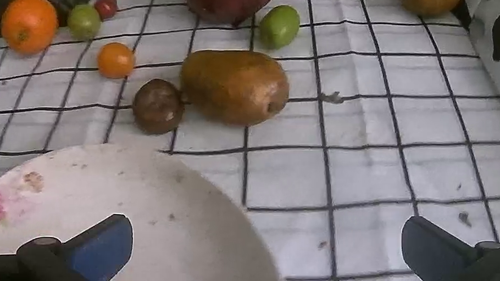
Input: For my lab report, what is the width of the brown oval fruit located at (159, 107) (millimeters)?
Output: 31 millimeters.
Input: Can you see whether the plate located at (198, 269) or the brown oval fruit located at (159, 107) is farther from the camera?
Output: The brown oval fruit.
